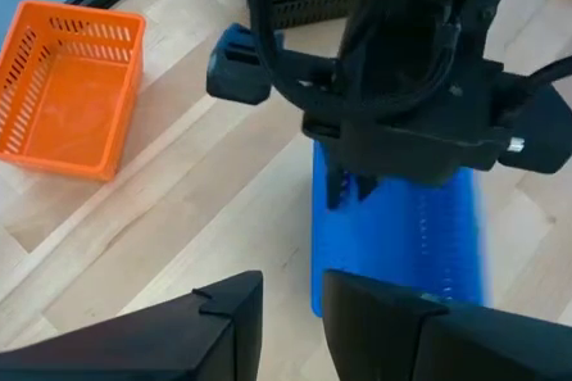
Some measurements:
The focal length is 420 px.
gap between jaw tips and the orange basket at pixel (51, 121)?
36.7 cm
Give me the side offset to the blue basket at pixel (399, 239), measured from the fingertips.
right: 12.0 cm
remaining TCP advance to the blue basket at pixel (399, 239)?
24.3 cm
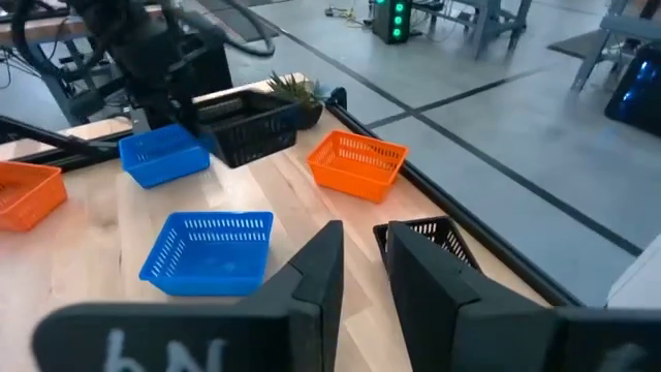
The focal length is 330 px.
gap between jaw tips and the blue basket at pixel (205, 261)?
43.5 cm
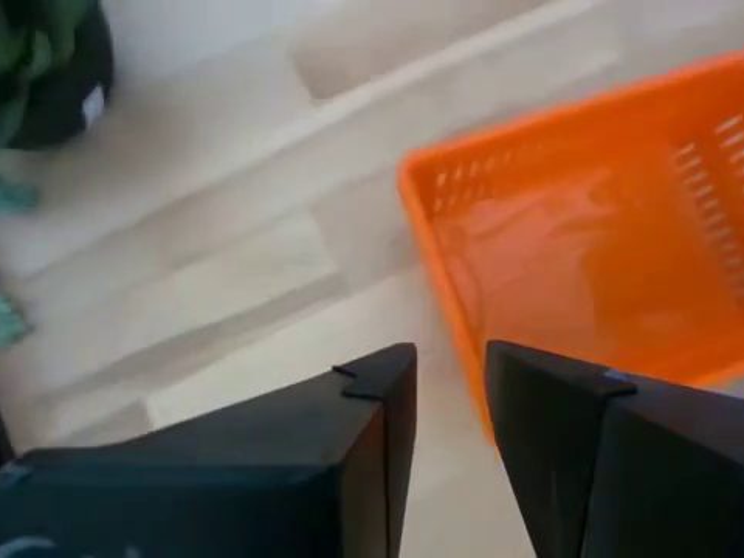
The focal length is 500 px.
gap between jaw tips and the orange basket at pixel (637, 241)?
18.0 cm
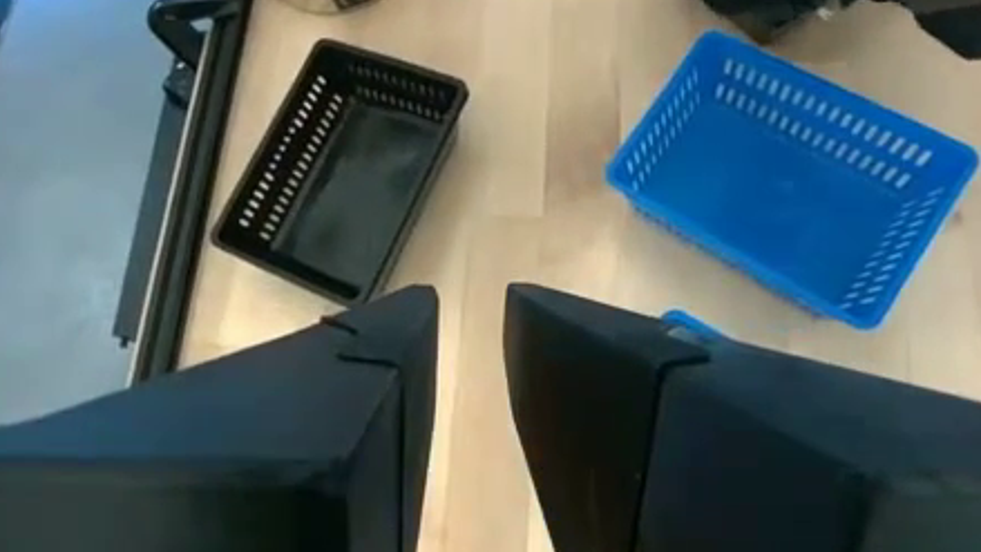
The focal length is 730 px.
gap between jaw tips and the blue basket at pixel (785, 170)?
39.9 cm
